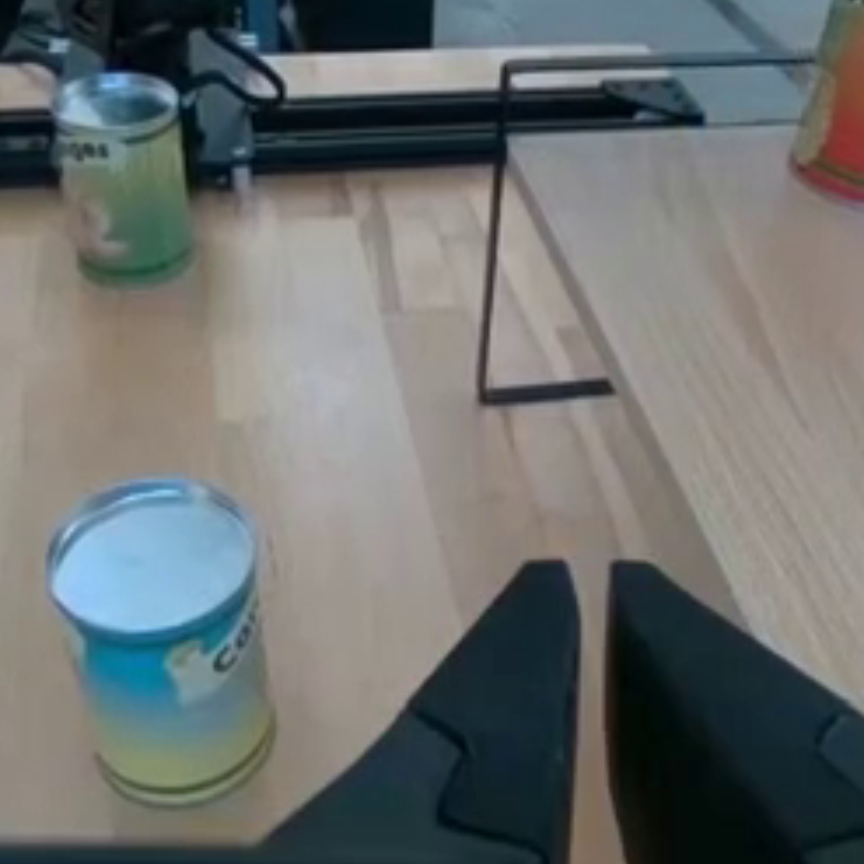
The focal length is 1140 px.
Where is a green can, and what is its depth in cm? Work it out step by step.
Location: (120, 145)
Endpoints: (110, 73), (135, 282)
Span in the image = sqrt((135 - 110)**2 + (282 - 73)**2) = 210 px
Physical span ~ 11.4 cm
Depth = focal length * physical span / span in the image = 1140 * 11.4 / 210 = 61.9 cm
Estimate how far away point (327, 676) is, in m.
0.452
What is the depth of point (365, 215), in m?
0.725
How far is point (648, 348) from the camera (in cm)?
38.3
